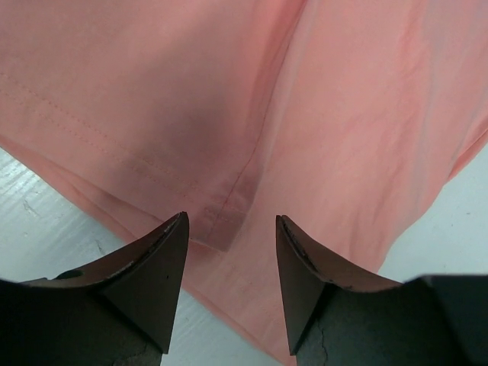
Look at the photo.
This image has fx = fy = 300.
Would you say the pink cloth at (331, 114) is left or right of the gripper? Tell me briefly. Right!
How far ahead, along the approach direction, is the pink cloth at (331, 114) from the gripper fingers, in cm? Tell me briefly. Roughly 7.5 cm.
